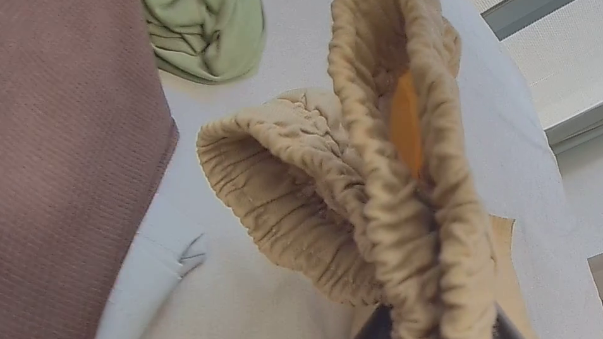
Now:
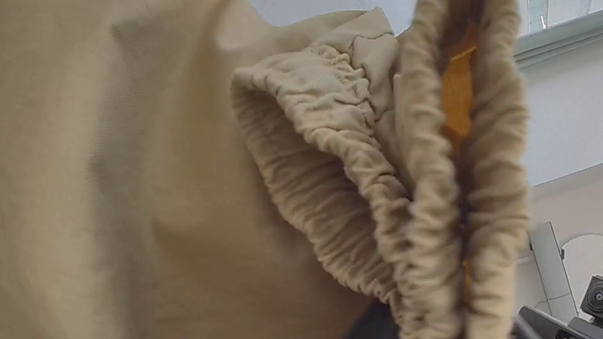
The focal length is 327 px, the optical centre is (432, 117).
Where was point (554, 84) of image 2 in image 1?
out of view
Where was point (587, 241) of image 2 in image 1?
out of view
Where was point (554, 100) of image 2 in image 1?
out of view
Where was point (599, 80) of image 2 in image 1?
out of view
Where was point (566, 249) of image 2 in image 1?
out of view
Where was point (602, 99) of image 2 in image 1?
out of view
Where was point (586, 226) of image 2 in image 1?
out of view
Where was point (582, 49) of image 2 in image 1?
out of view
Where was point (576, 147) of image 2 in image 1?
out of view
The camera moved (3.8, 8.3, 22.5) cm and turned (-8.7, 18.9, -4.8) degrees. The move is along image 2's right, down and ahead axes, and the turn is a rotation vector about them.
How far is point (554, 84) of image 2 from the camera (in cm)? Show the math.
In image 1: out of view, so can't triangulate
Estimated depth ~ 195.9 cm
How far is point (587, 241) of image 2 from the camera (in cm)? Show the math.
In image 1: out of view, so can't triangulate
Estimated depth ~ 226.8 cm
